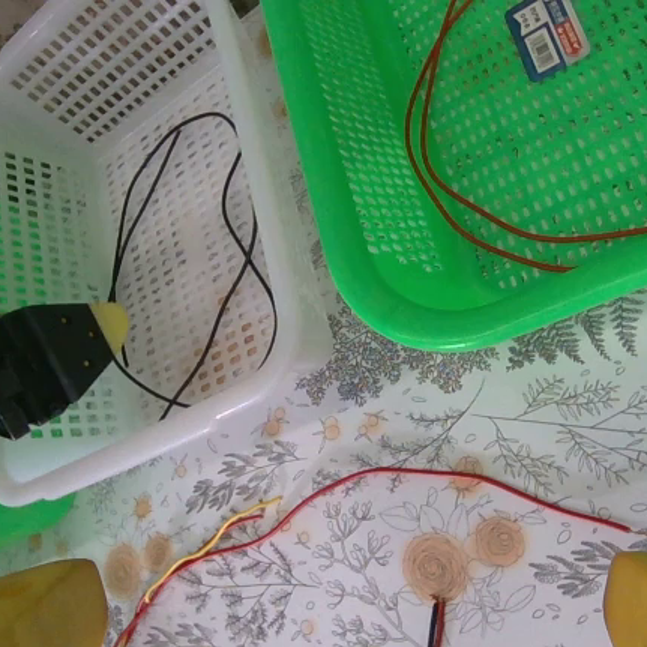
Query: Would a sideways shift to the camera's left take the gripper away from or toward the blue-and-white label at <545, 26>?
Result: away from
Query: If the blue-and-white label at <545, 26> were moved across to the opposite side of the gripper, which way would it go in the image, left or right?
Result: left
